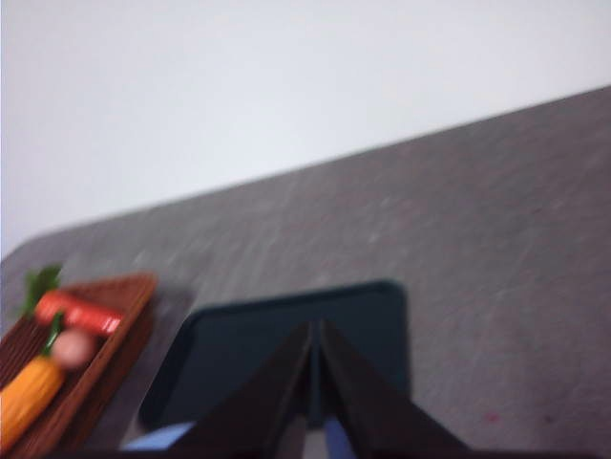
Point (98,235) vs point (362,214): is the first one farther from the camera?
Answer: yes
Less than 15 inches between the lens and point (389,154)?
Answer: no
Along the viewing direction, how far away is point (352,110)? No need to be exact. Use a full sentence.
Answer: The image puts point (352,110) at a depth of 28 inches.
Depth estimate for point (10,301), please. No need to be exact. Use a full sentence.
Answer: The distance from the camera to point (10,301) is 30 inches.
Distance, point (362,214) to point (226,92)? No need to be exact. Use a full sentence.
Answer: A string stretched from point (362,214) to point (226,92) would measure 13 inches.
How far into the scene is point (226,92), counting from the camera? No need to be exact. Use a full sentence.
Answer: Seen from the camera, point (226,92) lies at a depth of 29 inches.
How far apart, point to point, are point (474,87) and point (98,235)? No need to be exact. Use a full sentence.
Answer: From point (474,87) to point (98,235) it is 29 inches.
